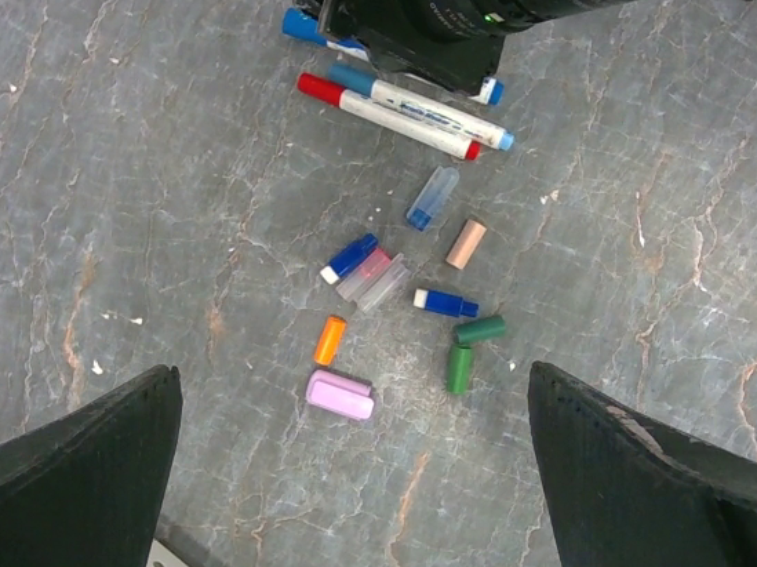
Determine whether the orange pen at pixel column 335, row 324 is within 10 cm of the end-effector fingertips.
no
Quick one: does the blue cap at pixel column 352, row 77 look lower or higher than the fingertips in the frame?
higher
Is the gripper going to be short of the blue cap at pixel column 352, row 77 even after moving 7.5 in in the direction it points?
yes
